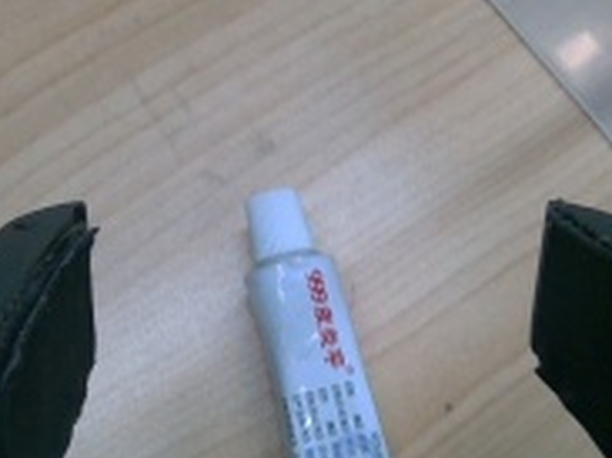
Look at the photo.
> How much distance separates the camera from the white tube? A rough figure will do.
It's roughly 161mm from the lens.
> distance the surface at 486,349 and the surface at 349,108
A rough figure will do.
Straight line: 73mm.
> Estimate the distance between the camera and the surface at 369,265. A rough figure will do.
189mm.
